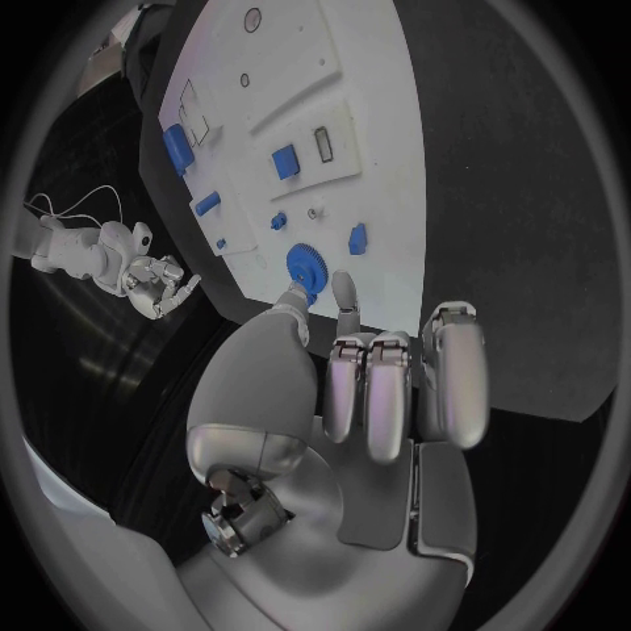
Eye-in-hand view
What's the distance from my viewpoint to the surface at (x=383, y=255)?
171 mm.
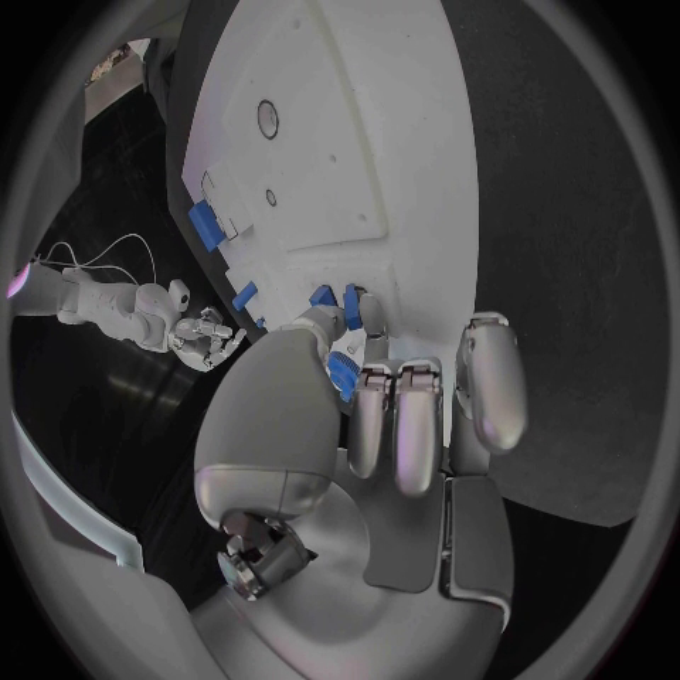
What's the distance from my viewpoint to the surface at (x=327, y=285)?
159 mm.
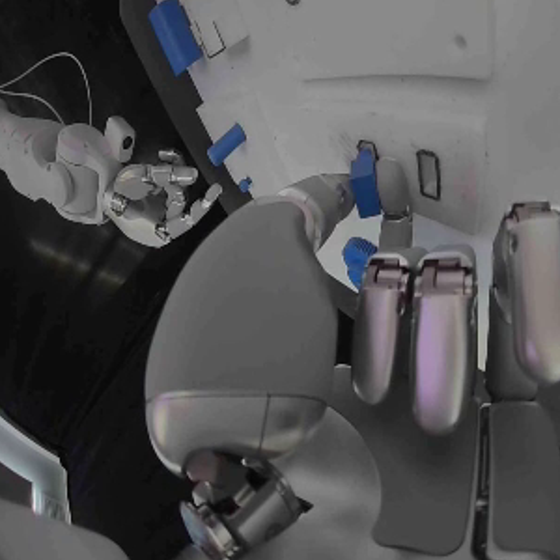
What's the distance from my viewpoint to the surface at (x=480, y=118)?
66 mm.
